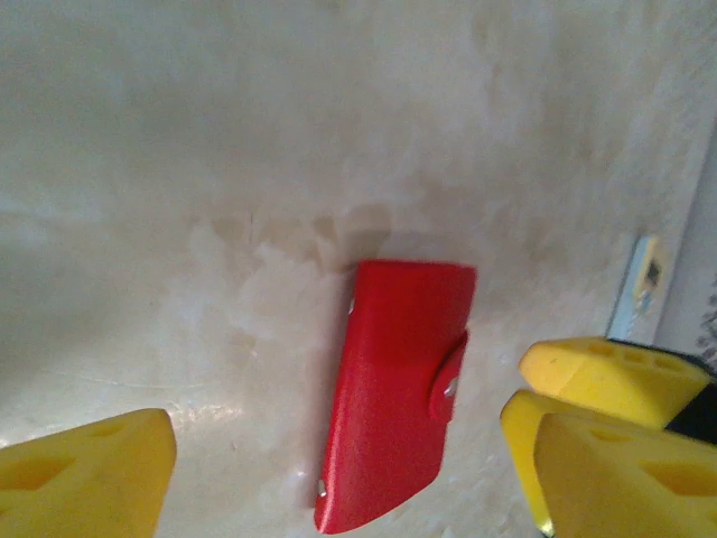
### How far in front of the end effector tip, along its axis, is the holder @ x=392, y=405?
around 67 millimeters

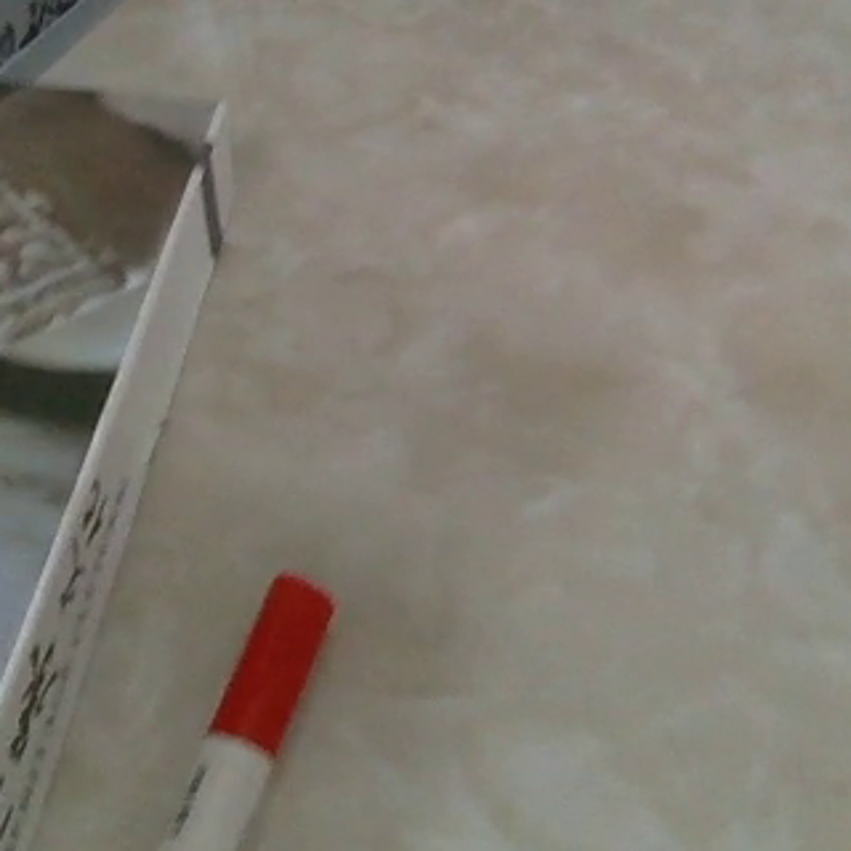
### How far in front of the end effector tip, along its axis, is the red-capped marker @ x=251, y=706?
around 90 millimeters

